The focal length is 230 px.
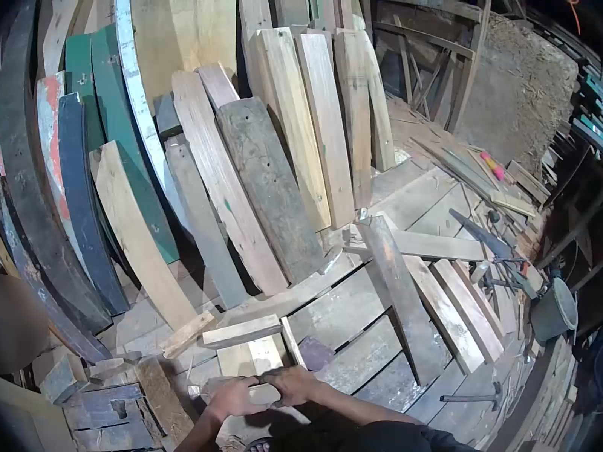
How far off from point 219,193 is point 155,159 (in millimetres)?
251

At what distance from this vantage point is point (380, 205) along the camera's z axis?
1021mm

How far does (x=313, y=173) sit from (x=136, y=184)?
2.023ft

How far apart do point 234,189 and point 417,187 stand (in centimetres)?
92.7

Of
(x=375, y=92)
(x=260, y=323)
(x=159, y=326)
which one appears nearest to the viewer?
(x=260, y=323)

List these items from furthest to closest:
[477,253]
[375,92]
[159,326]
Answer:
[375,92] → [477,253] → [159,326]

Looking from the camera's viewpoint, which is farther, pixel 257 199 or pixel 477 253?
pixel 477 253

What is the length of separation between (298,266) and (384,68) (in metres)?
1.879

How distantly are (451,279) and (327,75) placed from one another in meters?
0.873

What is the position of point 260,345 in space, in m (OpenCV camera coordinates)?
(-0.125, 0.363, 0.627)

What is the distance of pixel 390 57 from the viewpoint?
1.467m

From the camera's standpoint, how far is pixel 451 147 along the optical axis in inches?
49.50

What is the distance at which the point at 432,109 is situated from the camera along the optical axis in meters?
1.383

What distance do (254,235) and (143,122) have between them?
0.480m

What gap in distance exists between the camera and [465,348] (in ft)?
1.919

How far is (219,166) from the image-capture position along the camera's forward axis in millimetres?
602

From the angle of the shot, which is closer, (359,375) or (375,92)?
(359,375)

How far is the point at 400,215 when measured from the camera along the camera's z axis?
1.007 meters

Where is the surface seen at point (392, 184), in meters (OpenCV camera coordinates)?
(0.466, -0.212, 1.108)

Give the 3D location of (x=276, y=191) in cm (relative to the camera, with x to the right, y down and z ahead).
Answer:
(-7.4, -10.1, 67.6)

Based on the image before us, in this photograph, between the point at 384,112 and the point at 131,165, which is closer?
the point at 131,165

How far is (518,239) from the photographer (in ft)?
2.819

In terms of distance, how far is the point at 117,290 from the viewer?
1.927 ft
